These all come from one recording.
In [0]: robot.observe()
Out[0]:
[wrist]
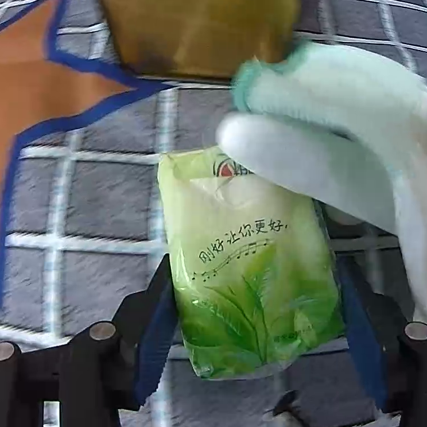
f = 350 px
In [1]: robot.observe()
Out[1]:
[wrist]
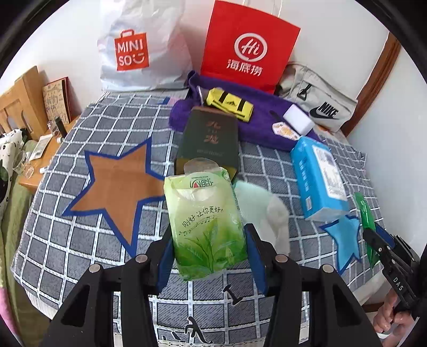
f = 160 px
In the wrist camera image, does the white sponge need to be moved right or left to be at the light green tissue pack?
left
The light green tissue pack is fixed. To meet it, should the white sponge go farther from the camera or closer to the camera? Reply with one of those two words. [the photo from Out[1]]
closer
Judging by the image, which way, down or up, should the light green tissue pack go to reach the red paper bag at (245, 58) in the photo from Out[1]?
up
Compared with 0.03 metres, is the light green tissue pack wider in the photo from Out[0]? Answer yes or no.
Yes
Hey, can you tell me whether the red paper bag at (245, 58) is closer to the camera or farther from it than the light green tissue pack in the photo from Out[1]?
farther
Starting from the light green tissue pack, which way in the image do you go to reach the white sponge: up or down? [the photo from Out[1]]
up
